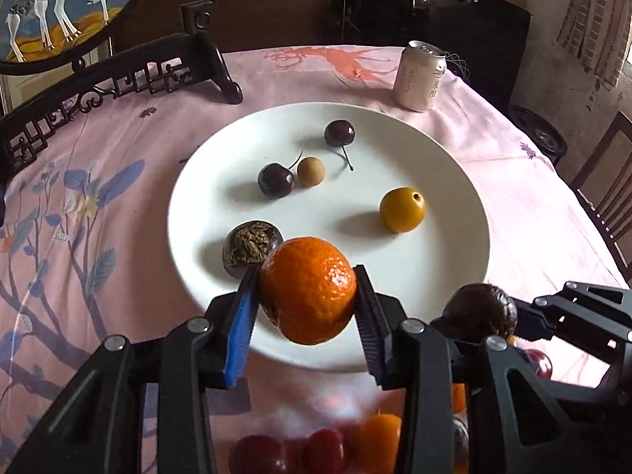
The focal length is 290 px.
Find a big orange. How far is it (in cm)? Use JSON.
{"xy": [308, 282], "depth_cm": 9.8}
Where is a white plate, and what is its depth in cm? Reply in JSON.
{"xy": [421, 265], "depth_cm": 20.8}
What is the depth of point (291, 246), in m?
0.108
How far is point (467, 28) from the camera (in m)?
0.919
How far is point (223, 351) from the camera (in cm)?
7.1
